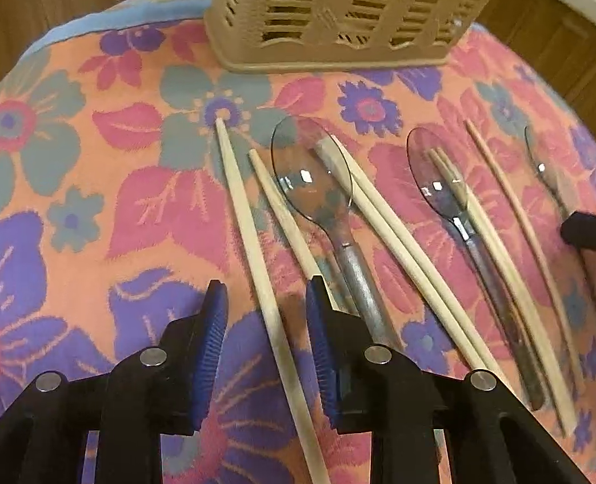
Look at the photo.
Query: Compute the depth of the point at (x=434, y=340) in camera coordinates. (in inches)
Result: Roughly 5.8 in from the viewpoint.
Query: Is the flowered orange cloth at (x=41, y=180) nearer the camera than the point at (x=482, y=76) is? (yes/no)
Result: yes
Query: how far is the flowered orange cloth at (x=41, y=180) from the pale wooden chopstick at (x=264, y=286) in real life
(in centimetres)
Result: Just about 11.1 cm.
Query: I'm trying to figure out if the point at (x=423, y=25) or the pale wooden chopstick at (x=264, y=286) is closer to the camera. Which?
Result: The pale wooden chopstick at (x=264, y=286) is nearer.
